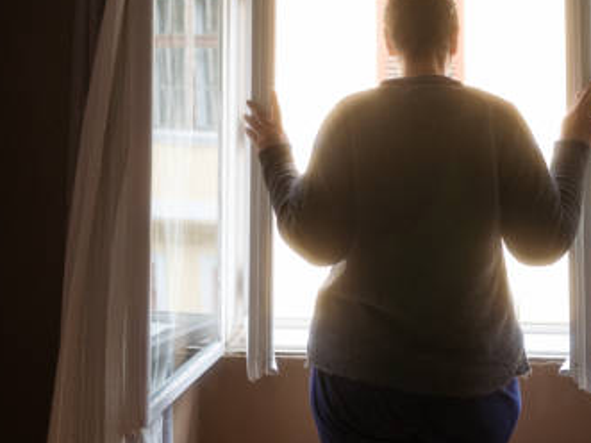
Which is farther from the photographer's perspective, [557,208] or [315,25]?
[315,25]

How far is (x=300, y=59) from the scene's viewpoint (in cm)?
246

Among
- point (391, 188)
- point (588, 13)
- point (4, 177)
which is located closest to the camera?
point (391, 188)

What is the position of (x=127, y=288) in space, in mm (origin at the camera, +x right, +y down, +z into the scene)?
(-334, 134, 1419)

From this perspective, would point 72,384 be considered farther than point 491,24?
No

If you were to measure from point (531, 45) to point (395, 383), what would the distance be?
67.8 inches

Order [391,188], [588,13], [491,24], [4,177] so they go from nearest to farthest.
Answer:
1. [391,188]
2. [588,13]
3. [4,177]
4. [491,24]

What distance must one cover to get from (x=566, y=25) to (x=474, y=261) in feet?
2.33

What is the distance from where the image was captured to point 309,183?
3.90ft

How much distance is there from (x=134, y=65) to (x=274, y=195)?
1.30ft

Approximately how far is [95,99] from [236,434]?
1.00 metres

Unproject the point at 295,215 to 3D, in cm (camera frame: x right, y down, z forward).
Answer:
(0, -1, 119)

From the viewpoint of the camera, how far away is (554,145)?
53.1 inches

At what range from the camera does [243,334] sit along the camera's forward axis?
201cm

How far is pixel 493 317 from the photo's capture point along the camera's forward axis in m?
1.17

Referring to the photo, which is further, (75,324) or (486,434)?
(75,324)

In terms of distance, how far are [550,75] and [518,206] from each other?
118 cm

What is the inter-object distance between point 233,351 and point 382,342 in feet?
2.90

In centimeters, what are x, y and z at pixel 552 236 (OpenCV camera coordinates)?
(46, 3, 116)

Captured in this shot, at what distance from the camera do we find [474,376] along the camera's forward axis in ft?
3.73

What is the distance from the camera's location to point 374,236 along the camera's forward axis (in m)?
1.15

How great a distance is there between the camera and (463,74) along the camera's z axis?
8.73ft

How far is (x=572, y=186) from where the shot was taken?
1253 mm
